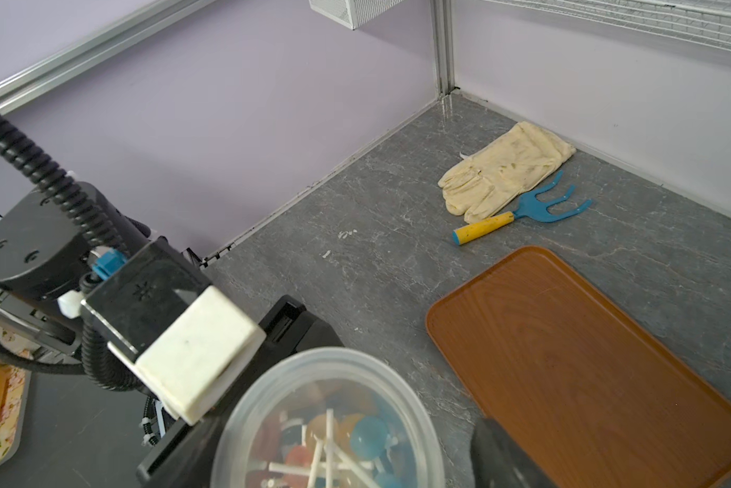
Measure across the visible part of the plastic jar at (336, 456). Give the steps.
Real size ≈ 6.0 cm
Endpoints: (216, 456), (441, 456)
Size in pixels = 441 - 216 = 225 px
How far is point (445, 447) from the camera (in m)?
0.43
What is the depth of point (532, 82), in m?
0.69
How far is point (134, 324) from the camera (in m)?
0.11
